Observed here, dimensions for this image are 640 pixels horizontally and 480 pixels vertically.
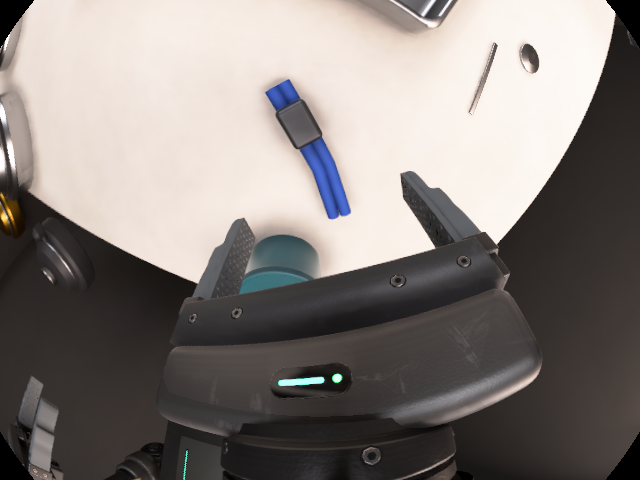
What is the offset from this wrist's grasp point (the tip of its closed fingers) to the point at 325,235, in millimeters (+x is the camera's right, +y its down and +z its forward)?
(6, 16, 183)

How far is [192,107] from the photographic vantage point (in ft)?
0.685

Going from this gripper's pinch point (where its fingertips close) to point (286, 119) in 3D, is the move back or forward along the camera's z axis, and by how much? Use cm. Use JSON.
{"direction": "forward", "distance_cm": 5.3}

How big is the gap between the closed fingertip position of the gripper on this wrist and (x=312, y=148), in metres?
0.120

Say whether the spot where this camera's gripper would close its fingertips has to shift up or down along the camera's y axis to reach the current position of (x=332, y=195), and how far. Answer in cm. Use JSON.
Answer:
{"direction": "up", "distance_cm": 3.3}

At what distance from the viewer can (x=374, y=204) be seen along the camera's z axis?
0.993 ft

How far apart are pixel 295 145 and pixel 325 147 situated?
0.038 metres

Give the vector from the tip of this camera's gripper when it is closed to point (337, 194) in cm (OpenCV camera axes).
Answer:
(2.0, -3.3, 12.1)

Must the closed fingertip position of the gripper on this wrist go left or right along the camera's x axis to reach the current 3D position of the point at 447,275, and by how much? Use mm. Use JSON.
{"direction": "right", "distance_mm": 33}

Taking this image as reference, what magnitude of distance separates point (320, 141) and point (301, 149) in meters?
0.023

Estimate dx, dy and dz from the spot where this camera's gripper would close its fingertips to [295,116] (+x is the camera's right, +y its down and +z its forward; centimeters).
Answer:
(-2.7, -10.2, 5.3)

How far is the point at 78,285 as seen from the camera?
1.079 feet

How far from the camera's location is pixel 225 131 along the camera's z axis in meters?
0.233

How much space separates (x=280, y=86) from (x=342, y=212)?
17.0 cm

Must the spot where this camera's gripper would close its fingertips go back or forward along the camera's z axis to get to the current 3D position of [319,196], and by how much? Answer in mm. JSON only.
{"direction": "forward", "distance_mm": 143}

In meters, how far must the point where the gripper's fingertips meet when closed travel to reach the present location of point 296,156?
0.137

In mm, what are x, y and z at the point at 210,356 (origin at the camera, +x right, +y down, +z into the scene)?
(-32, 34, 54)

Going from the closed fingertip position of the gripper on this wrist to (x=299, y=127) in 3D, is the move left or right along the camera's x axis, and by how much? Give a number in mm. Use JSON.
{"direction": "left", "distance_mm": 23}

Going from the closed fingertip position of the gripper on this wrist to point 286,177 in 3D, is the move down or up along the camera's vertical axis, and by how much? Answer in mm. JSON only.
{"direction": "up", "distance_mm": 56}

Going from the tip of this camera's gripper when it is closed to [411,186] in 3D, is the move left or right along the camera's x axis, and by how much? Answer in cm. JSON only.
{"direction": "right", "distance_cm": 5.1}
